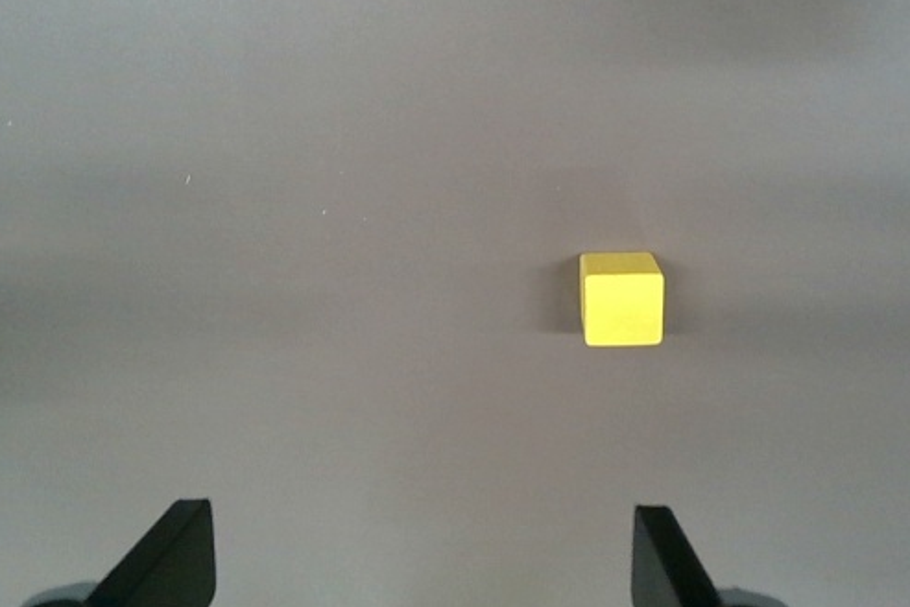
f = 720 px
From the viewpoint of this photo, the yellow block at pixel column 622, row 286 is 456 millimeters away.
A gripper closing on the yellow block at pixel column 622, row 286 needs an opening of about 52 millimeters.
